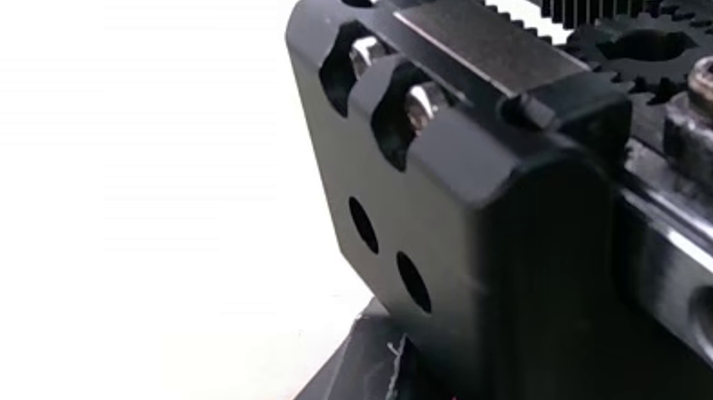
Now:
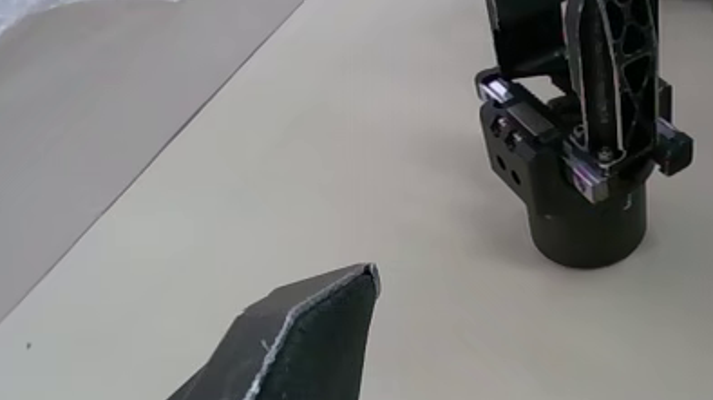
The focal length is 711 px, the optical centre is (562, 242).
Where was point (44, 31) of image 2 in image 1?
out of view
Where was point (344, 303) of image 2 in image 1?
on the gripper
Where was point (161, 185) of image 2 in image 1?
out of view
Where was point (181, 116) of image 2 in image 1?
out of view
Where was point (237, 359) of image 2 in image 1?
on the gripper
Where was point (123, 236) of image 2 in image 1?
out of view
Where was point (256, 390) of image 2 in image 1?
on the gripper
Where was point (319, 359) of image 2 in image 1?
on the gripper
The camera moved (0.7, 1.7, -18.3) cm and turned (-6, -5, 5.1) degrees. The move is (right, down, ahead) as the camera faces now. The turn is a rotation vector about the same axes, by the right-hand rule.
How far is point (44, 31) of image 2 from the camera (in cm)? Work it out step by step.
Match in image 1: out of view, so can't triangulate
Depth ≈ 45.8 cm
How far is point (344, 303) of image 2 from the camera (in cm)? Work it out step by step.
Match in image 1: it moves with the camera, so can't triangulate
Depth ≈ 8.6 cm
